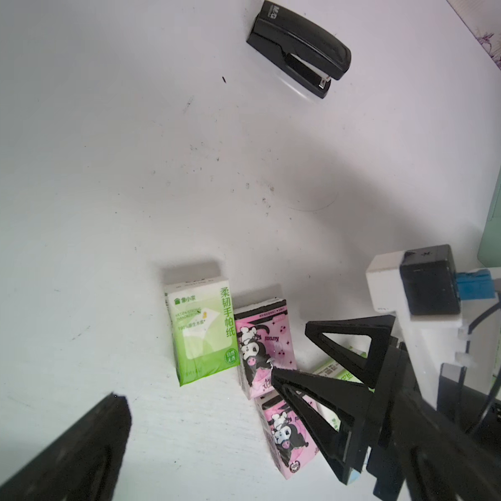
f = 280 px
To crop the black stapler out of the photo while keeping the light green pack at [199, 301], which edge should you trim from: top or bottom?

top

Moving from the light green pack to the black stapler, does the horizontal pixel coordinate increase?

yes

Which way do you tap the black stapler, left or right in this view, to open the gap between it and the light green pack?

right

If the image were displayed upside down on a monitor, which of the light green pack or the black stapler would a viewer see further down the screen?

the black stapler

